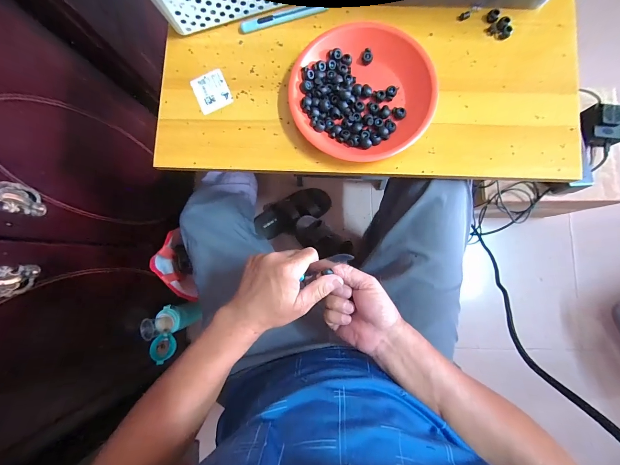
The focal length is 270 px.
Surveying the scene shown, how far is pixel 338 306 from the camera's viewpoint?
1.135ft

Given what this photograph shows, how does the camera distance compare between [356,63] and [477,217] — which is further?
[477,217]

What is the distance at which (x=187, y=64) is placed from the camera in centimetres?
42.5

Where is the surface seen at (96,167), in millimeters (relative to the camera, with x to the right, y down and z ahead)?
(-416, -127, 532)

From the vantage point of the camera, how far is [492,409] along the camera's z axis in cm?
29.6

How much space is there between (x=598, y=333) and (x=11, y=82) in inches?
56.97

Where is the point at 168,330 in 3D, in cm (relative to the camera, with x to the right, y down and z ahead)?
(-34.9, 24.2, 67.2)

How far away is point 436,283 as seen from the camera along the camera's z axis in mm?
391

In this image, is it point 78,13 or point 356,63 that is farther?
point 78,13

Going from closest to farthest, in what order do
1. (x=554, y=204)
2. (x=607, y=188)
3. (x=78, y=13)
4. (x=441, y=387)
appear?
(x=441, y=387)
(x=78, y=13)
(x=607, y=188)
(x=554, y=204)

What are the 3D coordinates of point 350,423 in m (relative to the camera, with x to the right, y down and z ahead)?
(0.040, 0.185, 0.265)

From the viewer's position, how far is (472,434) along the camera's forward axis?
290 millimetres

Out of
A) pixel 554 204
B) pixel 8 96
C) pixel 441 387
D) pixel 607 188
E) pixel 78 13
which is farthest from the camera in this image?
pixel 554 204

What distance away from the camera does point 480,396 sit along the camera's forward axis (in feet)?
0.994

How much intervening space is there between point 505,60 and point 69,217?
72.5 cm

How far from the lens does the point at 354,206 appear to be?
0.878m

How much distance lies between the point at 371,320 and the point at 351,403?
0.089 m

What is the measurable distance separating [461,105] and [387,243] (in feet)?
0.738

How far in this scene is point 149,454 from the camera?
0.283 m

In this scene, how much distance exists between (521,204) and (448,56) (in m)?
0.414

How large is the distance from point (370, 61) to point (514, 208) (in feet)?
1.636

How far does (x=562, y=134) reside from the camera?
0.378m

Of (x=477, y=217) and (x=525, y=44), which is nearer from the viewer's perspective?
(x=525, y=44)
